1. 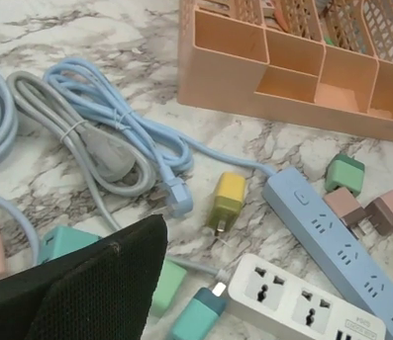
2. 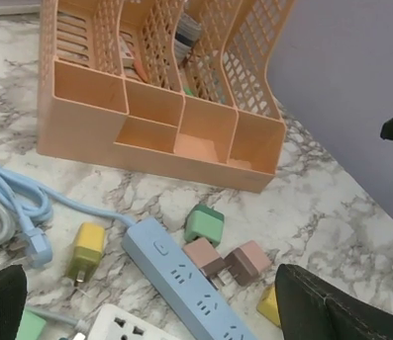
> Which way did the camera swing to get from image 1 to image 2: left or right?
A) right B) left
A
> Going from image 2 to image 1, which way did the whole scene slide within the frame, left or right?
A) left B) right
B
